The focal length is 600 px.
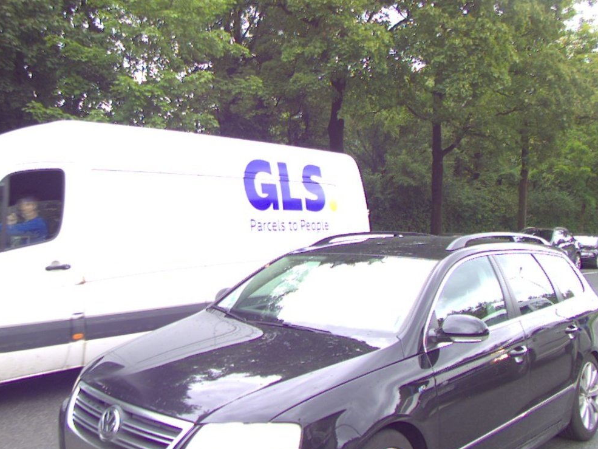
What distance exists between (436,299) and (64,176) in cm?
369

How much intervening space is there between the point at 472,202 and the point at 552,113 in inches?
485

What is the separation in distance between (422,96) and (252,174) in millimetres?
18220

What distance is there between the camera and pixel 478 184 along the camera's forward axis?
41945mm

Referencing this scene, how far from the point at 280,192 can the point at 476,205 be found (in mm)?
32328

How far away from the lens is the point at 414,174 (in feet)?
103

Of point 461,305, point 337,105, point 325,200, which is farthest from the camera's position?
point 337,105

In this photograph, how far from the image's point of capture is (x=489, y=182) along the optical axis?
41113 millimetres

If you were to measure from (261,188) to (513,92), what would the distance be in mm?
18266

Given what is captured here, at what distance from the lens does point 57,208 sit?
207 inches

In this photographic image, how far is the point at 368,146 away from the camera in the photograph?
120 ft

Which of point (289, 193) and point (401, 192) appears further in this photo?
point (401, 192)

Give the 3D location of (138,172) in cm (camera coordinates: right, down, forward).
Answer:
(-161, -50, 589)

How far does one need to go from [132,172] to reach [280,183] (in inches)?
87.2

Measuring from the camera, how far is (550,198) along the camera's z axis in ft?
138

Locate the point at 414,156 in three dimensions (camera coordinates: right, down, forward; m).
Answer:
(5.68, -3.33, 32.40)

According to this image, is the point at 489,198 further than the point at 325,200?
Yes

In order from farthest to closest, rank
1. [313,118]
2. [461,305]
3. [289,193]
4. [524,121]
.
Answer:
[313,118]
[524,121]
[289,193]
[461,305]

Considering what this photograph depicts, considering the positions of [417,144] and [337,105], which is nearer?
[337,105]

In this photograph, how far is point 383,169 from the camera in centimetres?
3718

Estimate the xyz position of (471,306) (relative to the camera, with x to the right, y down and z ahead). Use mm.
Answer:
(1090, 513, 4193)

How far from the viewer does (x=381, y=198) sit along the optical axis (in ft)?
103

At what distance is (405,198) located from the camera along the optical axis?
104 feet
